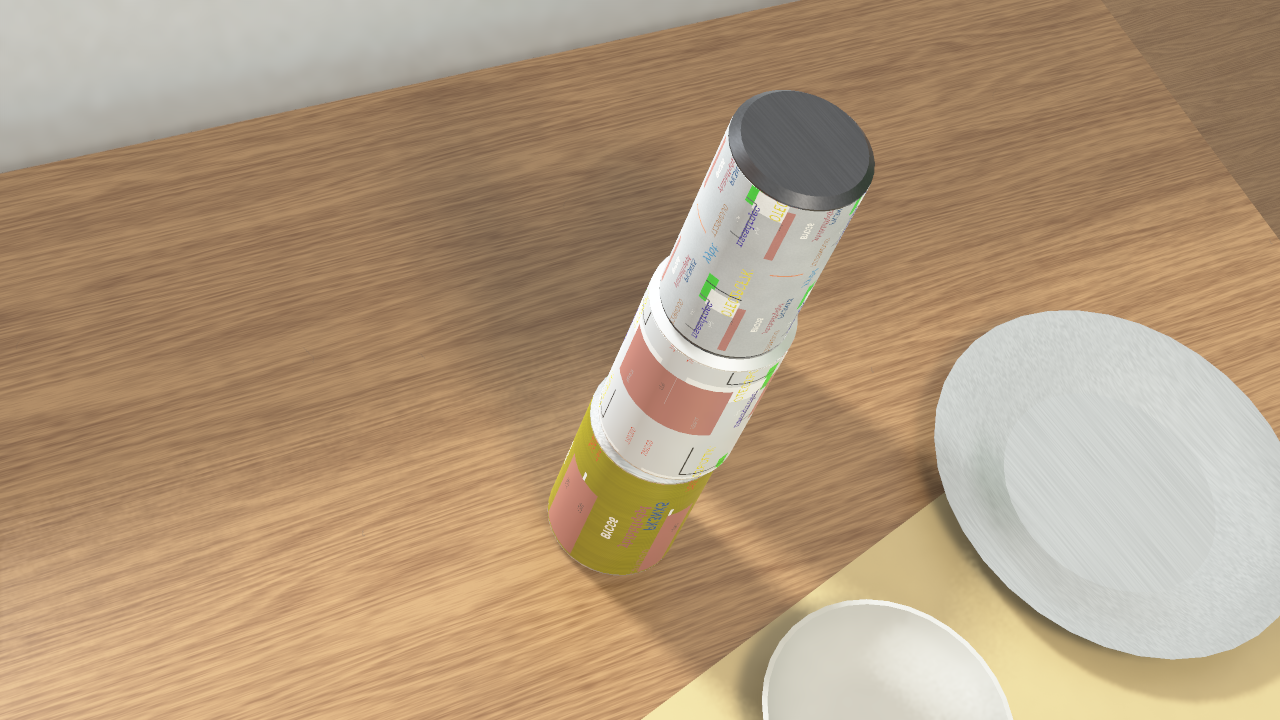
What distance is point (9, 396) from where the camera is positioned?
3.597 feet

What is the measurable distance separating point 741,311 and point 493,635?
27.1cm

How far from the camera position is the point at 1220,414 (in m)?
1.289

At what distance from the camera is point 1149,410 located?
50.73 inches

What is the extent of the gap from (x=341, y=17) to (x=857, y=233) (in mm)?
355

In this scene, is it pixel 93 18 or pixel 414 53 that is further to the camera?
pixel 414 53

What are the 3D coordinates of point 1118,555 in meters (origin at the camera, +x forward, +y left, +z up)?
(1.220, -0.286, -0.117)

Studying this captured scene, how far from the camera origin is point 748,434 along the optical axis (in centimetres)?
120.8

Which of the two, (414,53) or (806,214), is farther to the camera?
(414,53)

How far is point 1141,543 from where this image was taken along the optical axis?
1230 millimetres

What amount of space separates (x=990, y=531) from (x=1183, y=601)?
12.6cm

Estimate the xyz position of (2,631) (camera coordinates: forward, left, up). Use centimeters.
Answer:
(102.3, 31.9, -13.6)

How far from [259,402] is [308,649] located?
15.2 cm

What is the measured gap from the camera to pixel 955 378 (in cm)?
124.2

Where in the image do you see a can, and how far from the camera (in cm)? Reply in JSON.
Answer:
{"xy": [765, 222], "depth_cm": 87.1}

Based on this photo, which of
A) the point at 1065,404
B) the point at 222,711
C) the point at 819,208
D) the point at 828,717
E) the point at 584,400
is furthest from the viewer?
the point at 1065,404

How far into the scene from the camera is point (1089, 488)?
1243 millimetres

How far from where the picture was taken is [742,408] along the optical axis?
3.260 ft
